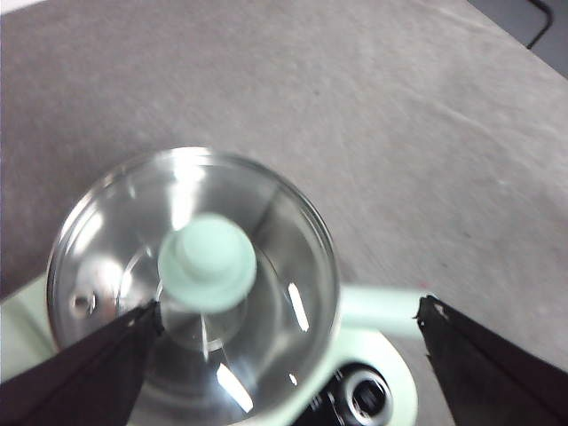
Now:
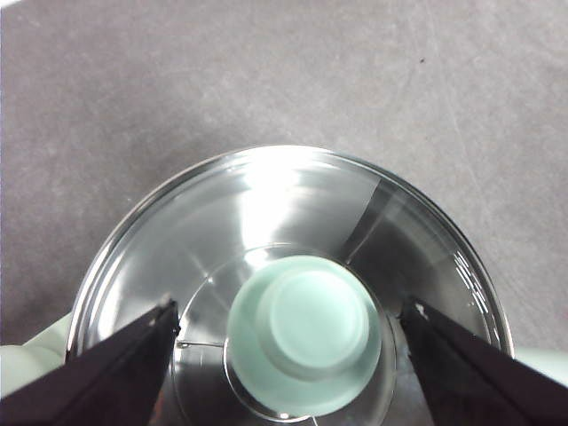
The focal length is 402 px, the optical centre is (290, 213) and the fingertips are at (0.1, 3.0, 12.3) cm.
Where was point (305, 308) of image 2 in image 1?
[204, 238]
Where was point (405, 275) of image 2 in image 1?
[285, 243]
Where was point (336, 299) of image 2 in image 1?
[223, 234]
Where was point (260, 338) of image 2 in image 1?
[179, 259]
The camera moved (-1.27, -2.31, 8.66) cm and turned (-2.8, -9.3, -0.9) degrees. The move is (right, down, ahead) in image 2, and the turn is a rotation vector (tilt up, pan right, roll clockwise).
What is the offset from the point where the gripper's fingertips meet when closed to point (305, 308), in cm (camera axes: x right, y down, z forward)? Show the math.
In image 1: (204, 238)
Lens distortion: small
Without the rotation = (204, 238) rotated by (2.8, 9.3, 0.9) degrees = (270, 217)
Disparity in y = 217 − 308 = -91 px
Pixels from centre = 217 − 213 = 4 px
Depth = (focal length × move down − pixels from centre × move ahead) ÷ disparity = (402 × (-2.31) − 4 × 8.66) ÷ (-91) = (-928.62 − 34.64) ÷ (-91) = -963.26 ÷ (-91) = 10.6 cm
Right of the camera = (x − centre x) × depth ÷ focal length = (305 − 290) × 10.6 ÷ 402 = 0.4 cm
Down from the camera = (y − centre y) × depth ÷ focal length = (308 − 213) × 10.6 ÷ 402 = 2.5 cm
From the fingertips = (right, down, depth) − fingertips = (0.4, 2.5, 10.6) − (0.1, 3.0, 12.3) = (0.3, -0.5, -1.7) cm
Would the fingertips close on that exact spot? maybe
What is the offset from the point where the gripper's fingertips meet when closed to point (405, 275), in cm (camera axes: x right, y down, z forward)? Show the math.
In image 1: (285, 243)
Lens distortion: small
Without the rotation = (285, 243) rotated by (2.8, 9.3, 0.9) degrees = (350, 224)
Disparity in x = 350 − 405 = -55 px
Pixels from centre = 350 − 290 = 60 px
Depth = (focal length × move right − pixels from centre × move ahead) ÷ disparity = (402 × (-1.27) − 60 × 8.66) ÷ (-55) = (-510.54 − 519.6) ÷ (-55) = -1030.14 ÷ (-55) = 18.7 cm
Right of the camera = (x − centre x) × depth ÷ focal length = (405 − 290) × 18.7 ÷ 402 = 5.3 cm
Down from the camera = (y − centre y) × depth ÷ focal length = (275 − 213) × 18.7 ÷ 402 = 2.9 cm
From the fingertips = (right, down, depth) − fingertips = (5.3, 2.9, 18.7) − (0.1, 3.0, 12.3) = (5.2, -0.1, 6.4) cm
Would the fingertips close on that exact spot? no
